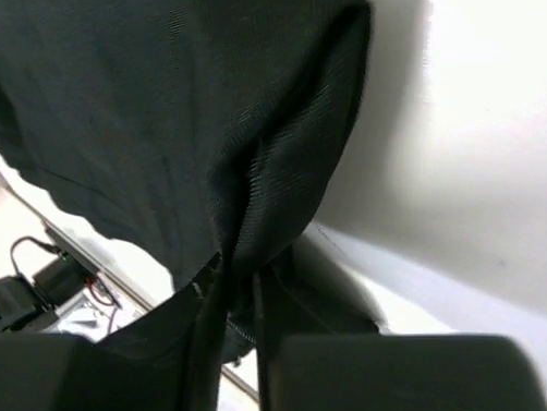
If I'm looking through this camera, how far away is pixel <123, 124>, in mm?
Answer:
It's 157 mm away.
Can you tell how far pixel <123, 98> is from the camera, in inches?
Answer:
That's 5.7 in.
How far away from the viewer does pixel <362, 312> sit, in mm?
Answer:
160 mm.
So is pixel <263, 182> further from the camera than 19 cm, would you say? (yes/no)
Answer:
No.
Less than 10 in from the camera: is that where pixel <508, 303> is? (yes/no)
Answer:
Yes.
